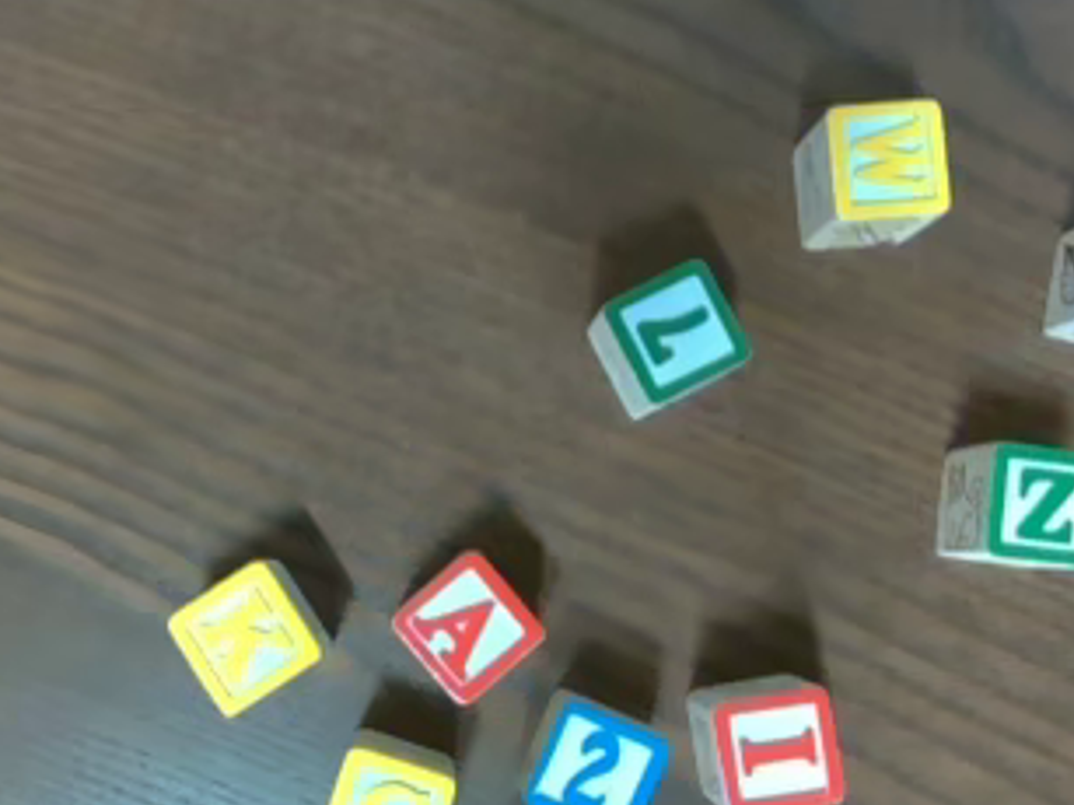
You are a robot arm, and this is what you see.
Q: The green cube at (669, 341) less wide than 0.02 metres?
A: nope
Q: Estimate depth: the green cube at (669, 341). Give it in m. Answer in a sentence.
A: The green cube at (669, 341) has a depth from the camera of 0.294 metres.
